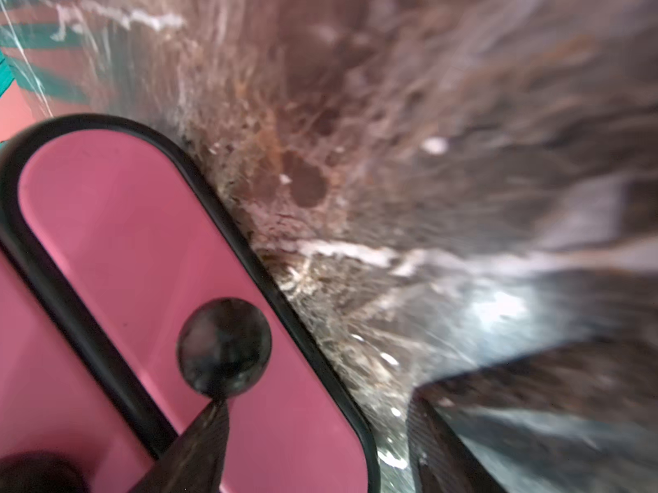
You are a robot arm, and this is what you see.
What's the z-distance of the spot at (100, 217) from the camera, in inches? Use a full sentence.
Looking through the camera, the spot at (100, 217) is about 3.5 inches away.

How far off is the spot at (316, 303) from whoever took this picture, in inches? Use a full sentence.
The z-distance from the camera to the spot at (316, 303) is 4.3 inches.

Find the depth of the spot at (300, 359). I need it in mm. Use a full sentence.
The spot at (300, 359) lies at roughly 114 millimeters from the camera.

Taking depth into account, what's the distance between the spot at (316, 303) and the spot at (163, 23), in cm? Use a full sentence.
Taking depth into account, the spot at (316, 303) and the spot at (163, 23) are 10.2 centimeters apart.

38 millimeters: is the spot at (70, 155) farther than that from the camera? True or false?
true

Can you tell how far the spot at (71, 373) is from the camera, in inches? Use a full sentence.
The depth of the spot at (71, 373) is 2.8 inches.

